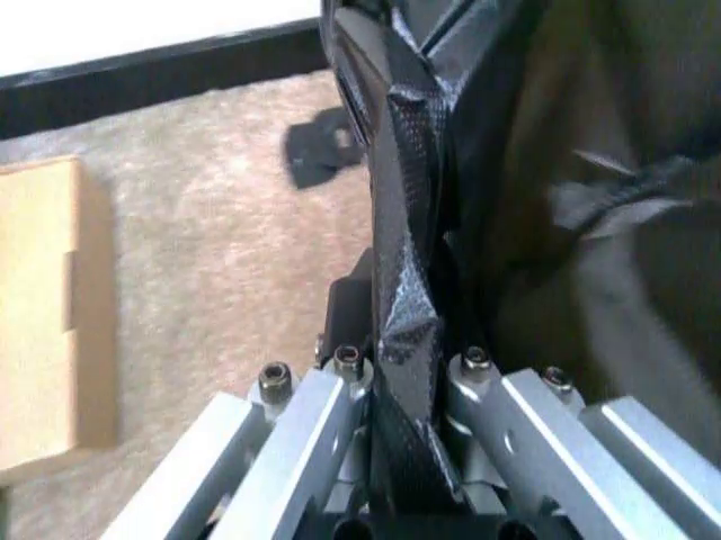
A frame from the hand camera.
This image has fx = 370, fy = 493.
Point [50, 459] vs point [118, 465]: is the first one nearer the camera?
yep

Looking at this photo, what's the depth of point [30, 368] in inches?
10.3 inches

Of point [46, 469] and point [188, 266], which is a longer way from the camera?
point [188, 266]

